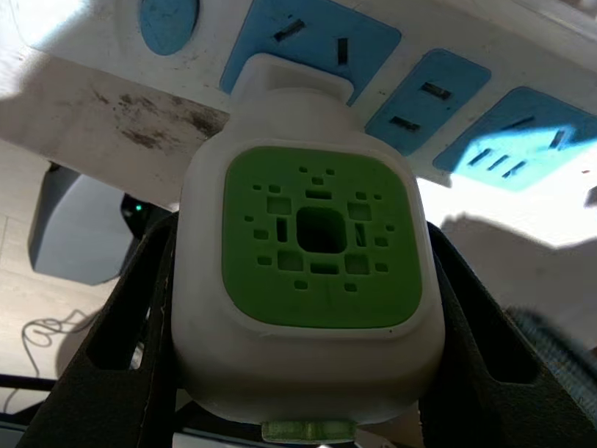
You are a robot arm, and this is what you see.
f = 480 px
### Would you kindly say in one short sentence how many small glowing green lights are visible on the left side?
There is one small glowing green light.

### the point at (232, 439) or the point at (383, 8) nearer to camera
the point at (383, 8)

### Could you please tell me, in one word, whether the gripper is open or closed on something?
Closed

### how far is it the power strip at (519, 62) to the point at (383, 8)
Roughly is fine.
45 mm

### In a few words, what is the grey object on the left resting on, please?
On the light-coloured floor

